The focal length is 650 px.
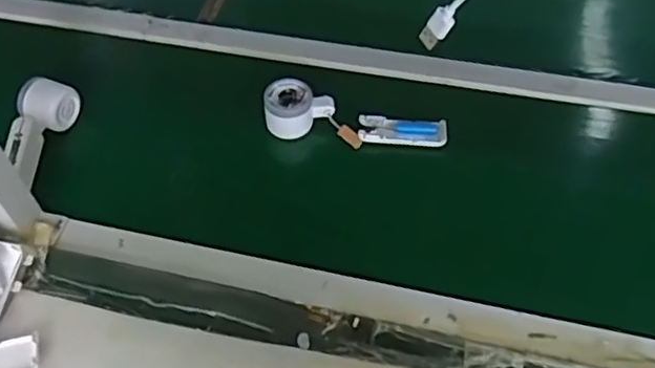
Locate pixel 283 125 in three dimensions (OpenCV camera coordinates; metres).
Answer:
(-0.054, -0.073, 0.791)

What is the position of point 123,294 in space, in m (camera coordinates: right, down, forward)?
(-0.214, 0.115, 0.670)

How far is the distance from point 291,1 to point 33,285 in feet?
2.25

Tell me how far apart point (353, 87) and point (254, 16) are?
34.3 cm

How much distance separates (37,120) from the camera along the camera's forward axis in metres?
0.76

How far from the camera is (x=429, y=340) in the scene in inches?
25.24

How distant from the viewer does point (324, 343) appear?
2.085 ft

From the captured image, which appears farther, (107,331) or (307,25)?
(307,25)

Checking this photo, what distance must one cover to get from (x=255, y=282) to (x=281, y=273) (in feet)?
0.11

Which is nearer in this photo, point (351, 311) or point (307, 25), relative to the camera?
point (351, 311)

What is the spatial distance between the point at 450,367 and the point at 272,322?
177 mm

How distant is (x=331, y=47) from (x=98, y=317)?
477mm

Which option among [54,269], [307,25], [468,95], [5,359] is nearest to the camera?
[5,359]

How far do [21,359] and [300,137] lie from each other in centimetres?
39.6

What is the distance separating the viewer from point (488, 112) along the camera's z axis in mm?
877

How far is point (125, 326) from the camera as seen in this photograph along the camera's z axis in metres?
0.64

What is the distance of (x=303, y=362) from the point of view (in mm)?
620

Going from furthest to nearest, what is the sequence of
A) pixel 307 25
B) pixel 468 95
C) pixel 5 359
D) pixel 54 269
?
pixel 307 25 → pixel 468 95 → pixel 54 269 → pixel 5 359

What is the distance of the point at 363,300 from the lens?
2.188 ft

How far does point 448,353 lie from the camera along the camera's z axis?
2.076 feet

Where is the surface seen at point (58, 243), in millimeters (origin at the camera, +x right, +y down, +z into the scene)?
(-295, 65, 694)

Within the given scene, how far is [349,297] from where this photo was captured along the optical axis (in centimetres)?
66.9

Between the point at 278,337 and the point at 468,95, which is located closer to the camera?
the point at 278,337
